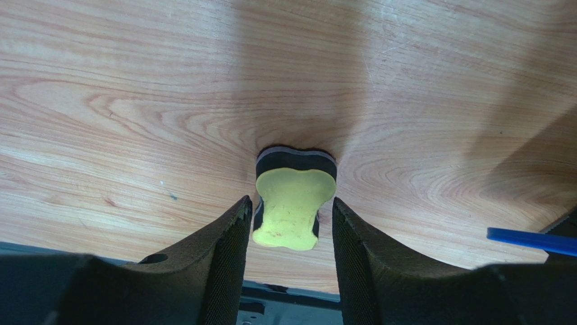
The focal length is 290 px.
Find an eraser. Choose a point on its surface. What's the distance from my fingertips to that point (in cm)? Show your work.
Where the fingertips would meet: pixel (291, 203), depth: about 14.9 cm
Eraser: pixel (292, 203), depth: about 14.6 cm
Ahead = object depth - fingertip depth = 14.6 - 14.9 = -0.3 cm
Right of the fingertips: about 0.1 cm
Down from the fingertips: about 0.0 cm
Total distance = sqrt(ahead^2 + right^2 + down^2) = sqrt((-0.3)^2 + 0.1^2 + 0.0^2) = 0.3 cm
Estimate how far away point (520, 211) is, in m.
0.168
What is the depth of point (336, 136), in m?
0.136
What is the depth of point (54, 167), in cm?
16.3
